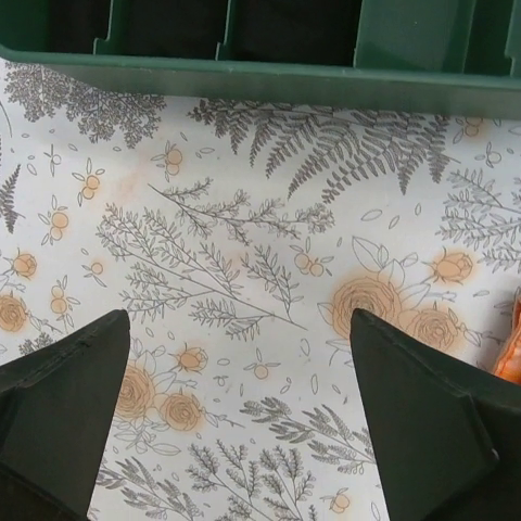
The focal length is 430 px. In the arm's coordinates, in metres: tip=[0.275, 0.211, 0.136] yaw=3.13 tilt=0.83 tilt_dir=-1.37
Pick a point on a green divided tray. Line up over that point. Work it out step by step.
Green divided tray: pixel (490, 59)
Where the gripper would land: (284, 283)
Offset right in the picture ~ 0.099 m
Offset up in the picture ~ 0.110 m
Picture right, in the arm's axes = (cos(yaw), sin(yaw)) = (cos(3.13), sin(3.13)) = (-1.000, 0.012)
Picture up, in the arm's axes = (-sin(yaw), cos(yaw)) = (-0.012, -1.000)
Move = offset right * picture right + offset up * picture up = 0.099 * (-1.000, 0.012) + 0.110 * (-0.012, -1.000) = (-0.100, -0.109) m
New position = tip + move = (0.275, 0.211) + (-0.100, -0.109) = (0.175, 0.102) m
Distance to move = sqrt((-0.100)**2 + (-0.109)**2) = 0.148 m
Lined up before the move (within 0.02 m)? 0.148 >= 0.02, so no
